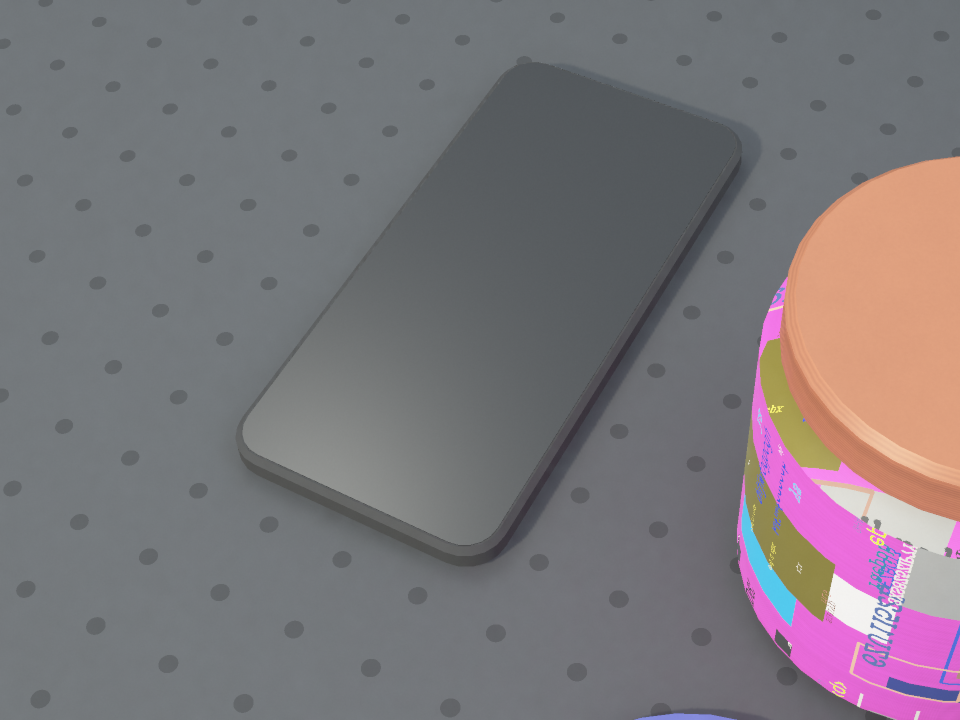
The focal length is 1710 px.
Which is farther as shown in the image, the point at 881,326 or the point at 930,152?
the point at 930,152

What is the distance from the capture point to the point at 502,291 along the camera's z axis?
445 millimetres

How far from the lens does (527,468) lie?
1.352ft

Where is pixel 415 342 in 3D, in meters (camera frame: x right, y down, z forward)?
(-0.017, -0.004, 0.437)

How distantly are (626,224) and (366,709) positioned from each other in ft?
0.492

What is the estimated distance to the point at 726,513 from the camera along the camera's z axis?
1.349ft

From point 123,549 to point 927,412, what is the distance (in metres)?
0.201

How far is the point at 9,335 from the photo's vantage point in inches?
17.98

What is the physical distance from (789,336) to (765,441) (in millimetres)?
28

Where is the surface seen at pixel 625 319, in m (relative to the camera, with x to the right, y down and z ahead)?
(0.037, -0.010, 0.438)

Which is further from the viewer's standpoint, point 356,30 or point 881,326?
point 356,30

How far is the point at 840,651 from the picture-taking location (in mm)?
360

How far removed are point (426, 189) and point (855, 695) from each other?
7.17 inches

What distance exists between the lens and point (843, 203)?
13.40 inches

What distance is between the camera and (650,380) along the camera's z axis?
436mm

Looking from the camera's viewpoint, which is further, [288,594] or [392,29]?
[392,29]

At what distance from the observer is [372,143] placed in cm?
49.1
